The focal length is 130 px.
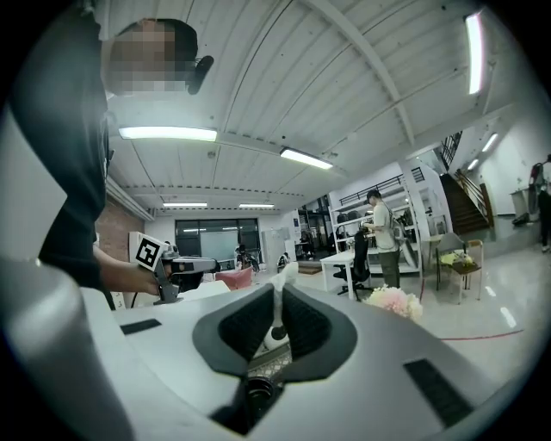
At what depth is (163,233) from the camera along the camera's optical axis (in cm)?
395.2

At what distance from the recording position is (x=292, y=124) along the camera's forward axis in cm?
172.9

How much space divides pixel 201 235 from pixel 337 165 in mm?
5309

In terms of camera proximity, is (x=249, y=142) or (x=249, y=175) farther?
(x=249, y=175)

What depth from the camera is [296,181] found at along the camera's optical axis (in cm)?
366.8

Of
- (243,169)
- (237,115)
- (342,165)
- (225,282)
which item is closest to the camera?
(237,115)

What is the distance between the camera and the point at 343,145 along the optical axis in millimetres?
2297

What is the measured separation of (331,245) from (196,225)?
210.11 inches

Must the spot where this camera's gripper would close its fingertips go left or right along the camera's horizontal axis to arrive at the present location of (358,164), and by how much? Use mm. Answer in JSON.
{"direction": "right", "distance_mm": 2173}

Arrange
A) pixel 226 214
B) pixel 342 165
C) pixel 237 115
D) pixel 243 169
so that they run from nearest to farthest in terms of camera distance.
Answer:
pixel 237 115 → pixel 243 169 → pixel 342 165 → pixel 226 214

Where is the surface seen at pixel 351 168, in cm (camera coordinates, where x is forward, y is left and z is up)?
(322.1, -205.1, 148.2)

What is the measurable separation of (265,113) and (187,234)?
496.2cm

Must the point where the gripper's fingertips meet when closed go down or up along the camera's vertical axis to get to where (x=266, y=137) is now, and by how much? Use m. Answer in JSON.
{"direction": "up", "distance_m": 1.441}

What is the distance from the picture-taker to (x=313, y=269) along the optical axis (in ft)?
13.888

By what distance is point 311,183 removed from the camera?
13.074ft

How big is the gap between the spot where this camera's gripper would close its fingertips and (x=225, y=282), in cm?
212.0

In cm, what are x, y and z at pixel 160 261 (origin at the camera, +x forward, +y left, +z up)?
(22.0, 25.9, -8.8)

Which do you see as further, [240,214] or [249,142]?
[240,214]

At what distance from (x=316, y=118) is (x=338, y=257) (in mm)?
2361

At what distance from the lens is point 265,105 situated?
53.51 inches

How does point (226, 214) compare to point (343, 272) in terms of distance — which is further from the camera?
point (226, 214)

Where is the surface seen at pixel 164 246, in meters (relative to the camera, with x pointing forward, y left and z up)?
(0.248, 0.271, -0.061)

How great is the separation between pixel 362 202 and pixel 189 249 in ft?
19.424

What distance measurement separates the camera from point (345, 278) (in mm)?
1955

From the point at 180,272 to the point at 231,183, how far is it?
335.8 cm

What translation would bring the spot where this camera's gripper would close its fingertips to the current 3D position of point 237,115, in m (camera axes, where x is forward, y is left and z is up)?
(1.329, 0.556, 1.484)

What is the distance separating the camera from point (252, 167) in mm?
2720
